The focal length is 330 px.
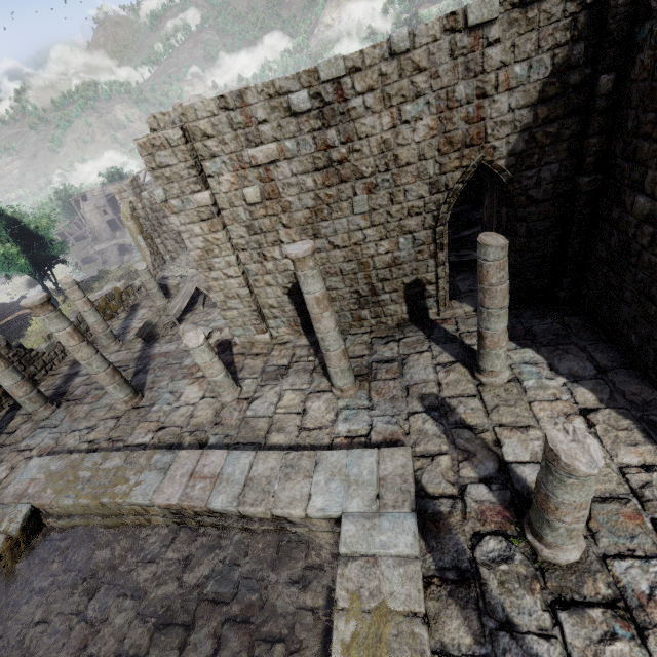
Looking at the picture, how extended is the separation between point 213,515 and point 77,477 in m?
3.76

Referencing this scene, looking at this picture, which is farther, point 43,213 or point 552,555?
point 43,213

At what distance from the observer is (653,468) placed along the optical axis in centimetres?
527

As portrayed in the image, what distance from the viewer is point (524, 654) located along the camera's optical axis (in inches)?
157

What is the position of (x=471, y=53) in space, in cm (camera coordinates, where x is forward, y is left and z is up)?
(657, -286, 549)

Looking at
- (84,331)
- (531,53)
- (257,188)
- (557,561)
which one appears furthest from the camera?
(84,331)

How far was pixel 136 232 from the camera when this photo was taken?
19.1 metres

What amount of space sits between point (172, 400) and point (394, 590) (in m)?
7.88

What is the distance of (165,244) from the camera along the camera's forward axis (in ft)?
68.0

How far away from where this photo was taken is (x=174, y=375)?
36.3ft

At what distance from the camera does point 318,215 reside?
347 inches

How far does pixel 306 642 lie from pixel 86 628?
4.02m

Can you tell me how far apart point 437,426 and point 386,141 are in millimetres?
6533

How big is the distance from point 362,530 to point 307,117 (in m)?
8.50

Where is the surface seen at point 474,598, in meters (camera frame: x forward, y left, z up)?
(4.52, -2.01, -3.72)

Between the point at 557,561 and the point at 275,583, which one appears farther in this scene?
the point at 275,583

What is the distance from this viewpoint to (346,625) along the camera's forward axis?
439 centimetres

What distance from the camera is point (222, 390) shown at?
356 inches

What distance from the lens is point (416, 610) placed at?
434cm

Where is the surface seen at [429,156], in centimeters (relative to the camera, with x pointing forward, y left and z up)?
(770, -237, 403)

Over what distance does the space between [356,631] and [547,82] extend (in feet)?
33.1

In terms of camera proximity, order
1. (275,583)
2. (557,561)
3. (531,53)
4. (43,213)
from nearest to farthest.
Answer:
(557,561) < (275,583) < (531,53) < (43,213)

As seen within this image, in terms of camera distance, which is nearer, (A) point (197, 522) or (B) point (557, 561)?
(B) point (557, 561)
